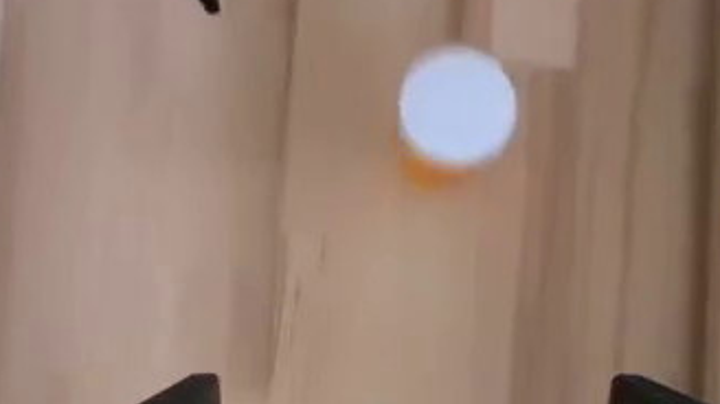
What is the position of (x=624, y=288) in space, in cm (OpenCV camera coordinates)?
(12.3, 4.1, 33.0)

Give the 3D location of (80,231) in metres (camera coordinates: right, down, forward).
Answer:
(-0.130, 0.014, 0.329)

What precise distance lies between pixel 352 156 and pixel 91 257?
0.425 ft

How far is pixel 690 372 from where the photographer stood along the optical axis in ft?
1.065

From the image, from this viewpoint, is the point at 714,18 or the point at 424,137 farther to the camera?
the point at 714,18

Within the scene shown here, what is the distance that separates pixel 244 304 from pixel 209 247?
0.102ft

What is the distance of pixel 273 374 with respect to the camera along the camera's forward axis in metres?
0.321

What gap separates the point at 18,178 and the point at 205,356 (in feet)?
0.394

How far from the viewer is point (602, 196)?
336 mm

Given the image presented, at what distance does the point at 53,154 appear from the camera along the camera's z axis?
33.4cm

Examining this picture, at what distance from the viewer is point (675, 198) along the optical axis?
1.104 feet

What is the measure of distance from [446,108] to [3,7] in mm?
221

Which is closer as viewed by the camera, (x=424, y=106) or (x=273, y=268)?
(x=424, y=106)

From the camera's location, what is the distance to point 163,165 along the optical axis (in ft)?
1.098

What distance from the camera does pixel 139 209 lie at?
331mm

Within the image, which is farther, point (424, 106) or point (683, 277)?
point (683, 277)

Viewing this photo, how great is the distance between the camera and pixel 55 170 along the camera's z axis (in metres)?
0.333

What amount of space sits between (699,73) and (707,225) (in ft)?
0.238

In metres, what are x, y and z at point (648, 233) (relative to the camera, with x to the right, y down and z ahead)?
(0.135, 0.015, 0.334)

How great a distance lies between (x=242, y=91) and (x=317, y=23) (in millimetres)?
48

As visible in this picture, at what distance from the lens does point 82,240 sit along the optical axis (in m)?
0.329
